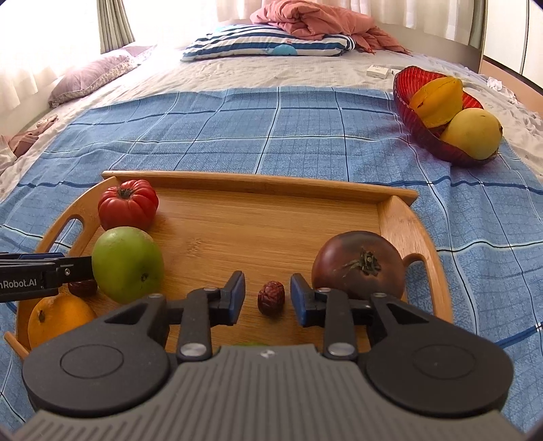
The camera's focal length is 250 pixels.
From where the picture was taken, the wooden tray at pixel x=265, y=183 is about 24.8 centimetres away.
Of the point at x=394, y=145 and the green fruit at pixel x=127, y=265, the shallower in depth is the green fruit at pixel x=127, y=265.
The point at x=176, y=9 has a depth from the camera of 106.4 centimetres.
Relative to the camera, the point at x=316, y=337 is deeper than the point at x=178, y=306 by 7.2 centimetres.
